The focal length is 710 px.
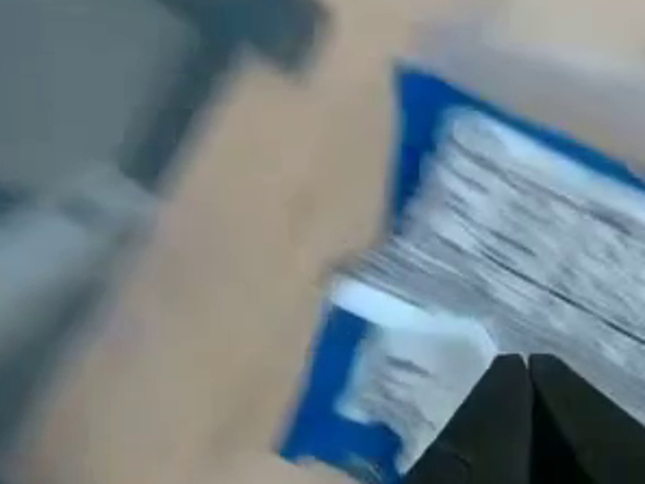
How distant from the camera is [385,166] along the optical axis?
21.0 cm

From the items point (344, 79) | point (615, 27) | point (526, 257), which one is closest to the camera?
point (526, 257)

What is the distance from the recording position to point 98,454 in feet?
0.795

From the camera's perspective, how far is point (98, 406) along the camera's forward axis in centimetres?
24.3

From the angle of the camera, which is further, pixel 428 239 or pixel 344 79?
pixel 344 79

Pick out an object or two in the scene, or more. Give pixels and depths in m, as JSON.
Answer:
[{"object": "blue packet", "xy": [643, 302], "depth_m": 0.155}]

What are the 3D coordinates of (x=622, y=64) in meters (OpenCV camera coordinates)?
(0.083, -0.050, 0.185)

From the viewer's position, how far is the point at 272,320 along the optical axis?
222 millimetres

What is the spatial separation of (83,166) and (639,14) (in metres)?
0.180

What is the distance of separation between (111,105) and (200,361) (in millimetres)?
88

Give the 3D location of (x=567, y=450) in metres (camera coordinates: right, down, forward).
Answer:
(0.026, 0.023, 0.072)

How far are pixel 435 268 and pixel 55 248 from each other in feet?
0.445

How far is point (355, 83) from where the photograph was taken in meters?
0.216

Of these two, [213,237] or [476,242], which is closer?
[476,242]

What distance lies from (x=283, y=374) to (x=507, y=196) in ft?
0.299

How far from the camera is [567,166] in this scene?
165 mm

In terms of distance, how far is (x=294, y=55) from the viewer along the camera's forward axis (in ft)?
0.733

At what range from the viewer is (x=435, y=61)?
0.677 feet
